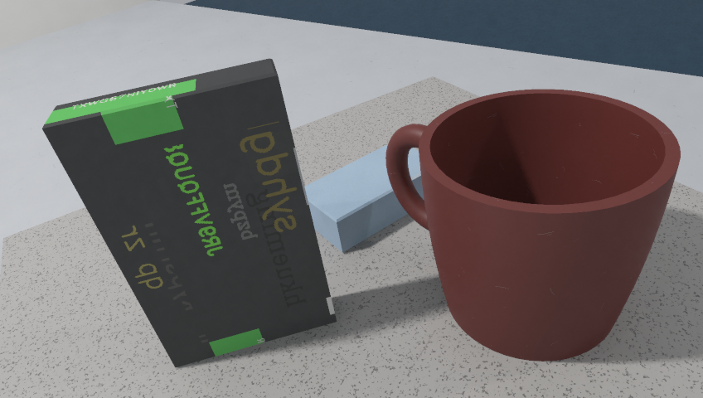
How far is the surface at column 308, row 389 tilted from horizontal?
About 0 deg
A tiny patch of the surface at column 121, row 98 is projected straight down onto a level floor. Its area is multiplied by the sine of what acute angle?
About 90 deg
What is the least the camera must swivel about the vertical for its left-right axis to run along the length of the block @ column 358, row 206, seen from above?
About 36 deg
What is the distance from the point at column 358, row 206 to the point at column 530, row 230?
About 111 millimeters
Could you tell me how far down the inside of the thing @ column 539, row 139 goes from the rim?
About 65 millimeters
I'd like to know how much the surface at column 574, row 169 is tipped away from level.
About 85 deg
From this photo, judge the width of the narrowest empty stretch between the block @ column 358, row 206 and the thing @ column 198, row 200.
About 29 millimeters
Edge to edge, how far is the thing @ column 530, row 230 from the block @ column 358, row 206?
About 13 millimeters
